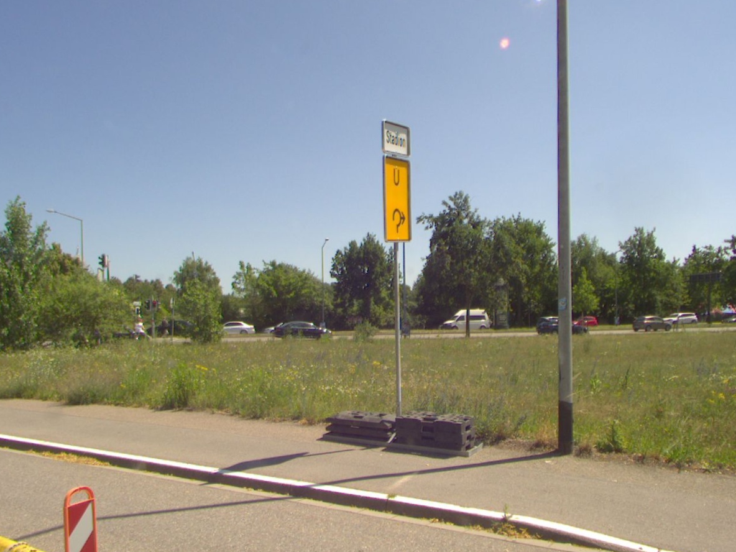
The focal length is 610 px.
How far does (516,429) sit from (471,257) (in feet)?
126

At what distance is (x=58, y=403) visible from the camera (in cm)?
1059

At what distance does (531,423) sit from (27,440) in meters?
6.38

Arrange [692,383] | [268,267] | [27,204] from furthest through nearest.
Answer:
[268,267] → [27,204] → [692,383]

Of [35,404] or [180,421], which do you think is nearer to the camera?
[180,421]

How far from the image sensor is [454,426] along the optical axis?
20.9 ft

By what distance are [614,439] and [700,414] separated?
6.64 feet

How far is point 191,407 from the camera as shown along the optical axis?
9549mm

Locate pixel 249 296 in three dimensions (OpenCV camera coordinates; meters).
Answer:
(-13.52, 2.27, 69.27)

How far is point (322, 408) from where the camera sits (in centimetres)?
856

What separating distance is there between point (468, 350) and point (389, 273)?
149ft

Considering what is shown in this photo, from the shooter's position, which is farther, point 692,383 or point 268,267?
point 268,267

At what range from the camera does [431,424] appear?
654 cm

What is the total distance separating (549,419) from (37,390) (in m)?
9.45

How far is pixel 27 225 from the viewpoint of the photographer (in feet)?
80.9

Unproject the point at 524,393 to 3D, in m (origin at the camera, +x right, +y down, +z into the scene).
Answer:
(2.82, 2.04, 10.94)

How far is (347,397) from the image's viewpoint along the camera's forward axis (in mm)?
9774

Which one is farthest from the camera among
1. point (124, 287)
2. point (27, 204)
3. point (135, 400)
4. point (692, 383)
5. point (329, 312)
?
point (329, 312)

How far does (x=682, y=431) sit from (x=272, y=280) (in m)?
63.7

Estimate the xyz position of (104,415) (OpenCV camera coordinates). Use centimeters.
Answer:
(-411, 209, 932)

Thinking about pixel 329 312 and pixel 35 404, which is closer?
pixel 35 404

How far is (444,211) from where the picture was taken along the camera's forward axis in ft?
154

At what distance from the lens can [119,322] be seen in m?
27.1
